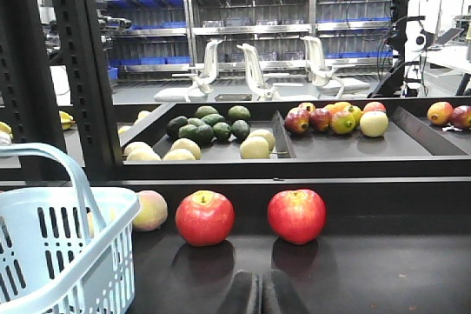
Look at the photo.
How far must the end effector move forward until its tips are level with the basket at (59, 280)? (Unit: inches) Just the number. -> 8.6
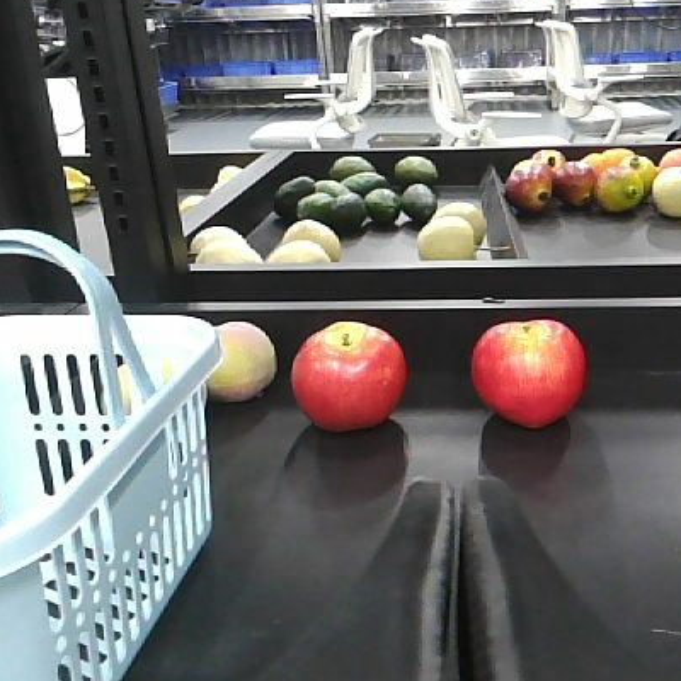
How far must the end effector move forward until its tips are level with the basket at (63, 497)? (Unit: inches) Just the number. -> 8.6
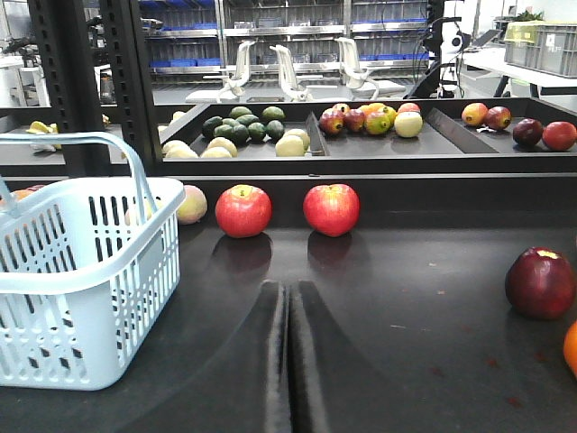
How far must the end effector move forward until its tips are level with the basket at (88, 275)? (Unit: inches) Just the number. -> 9.6
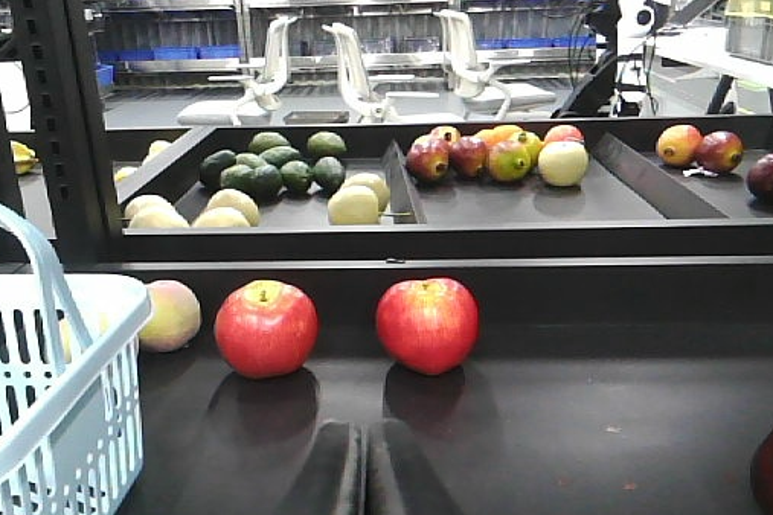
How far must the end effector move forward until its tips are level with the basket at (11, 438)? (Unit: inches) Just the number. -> 8.6
